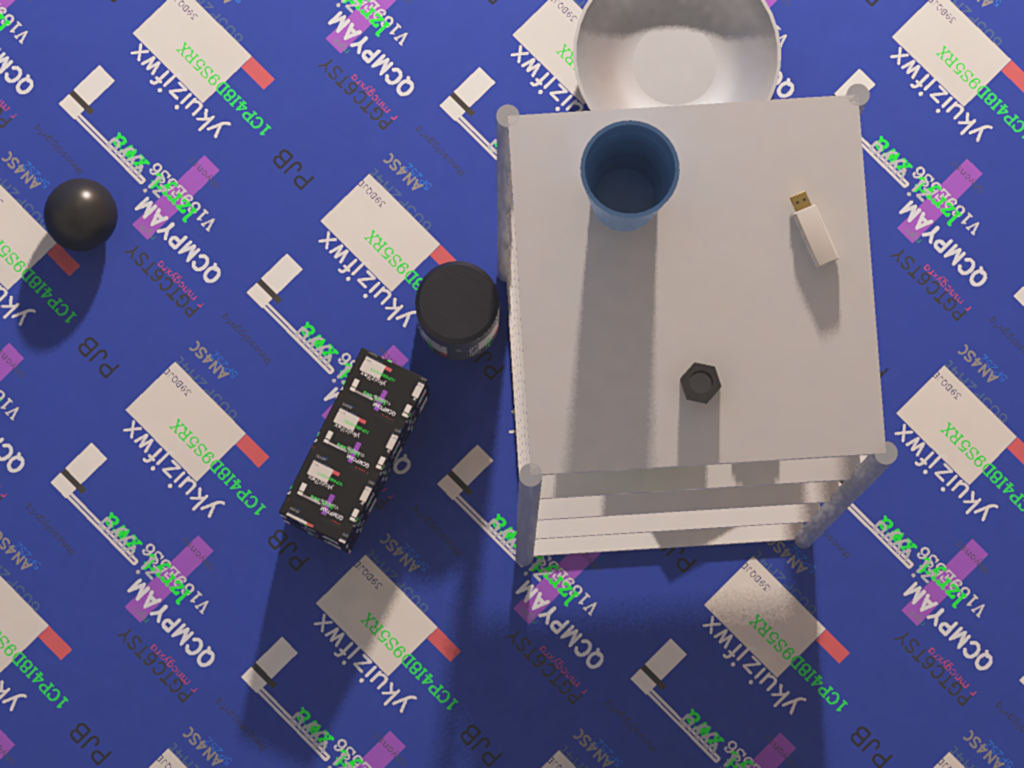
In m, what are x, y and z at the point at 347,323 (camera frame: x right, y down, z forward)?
(-0.150, -0.055, 3.147)

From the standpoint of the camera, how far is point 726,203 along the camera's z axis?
247.8 centimetres

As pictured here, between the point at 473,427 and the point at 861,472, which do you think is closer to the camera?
the point at 861,472

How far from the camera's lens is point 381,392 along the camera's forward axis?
3.04 m

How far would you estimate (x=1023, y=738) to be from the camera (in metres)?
3.10

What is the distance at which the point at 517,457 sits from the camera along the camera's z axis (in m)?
3.13

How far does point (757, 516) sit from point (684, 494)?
0.593ft

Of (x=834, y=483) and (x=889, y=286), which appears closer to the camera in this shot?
(x=834, y=483)

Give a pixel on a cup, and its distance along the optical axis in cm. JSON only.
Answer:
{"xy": [629, 173], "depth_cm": 247.7}

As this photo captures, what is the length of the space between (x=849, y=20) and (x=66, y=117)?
2.379 feet

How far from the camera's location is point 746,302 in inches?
97.18

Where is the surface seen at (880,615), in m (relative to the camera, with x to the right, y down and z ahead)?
(0.332, 0.208, 3.113)

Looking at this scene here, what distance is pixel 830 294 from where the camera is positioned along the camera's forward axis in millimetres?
2469

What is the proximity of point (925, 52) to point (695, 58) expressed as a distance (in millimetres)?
212

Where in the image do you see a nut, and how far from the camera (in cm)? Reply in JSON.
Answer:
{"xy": [709, 373], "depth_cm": 244.8}

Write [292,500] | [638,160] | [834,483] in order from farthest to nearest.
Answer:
[292,500] > [834,483] > [638,160]

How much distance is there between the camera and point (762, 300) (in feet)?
8.10

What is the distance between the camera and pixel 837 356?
246.3cm

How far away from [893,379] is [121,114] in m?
0.75
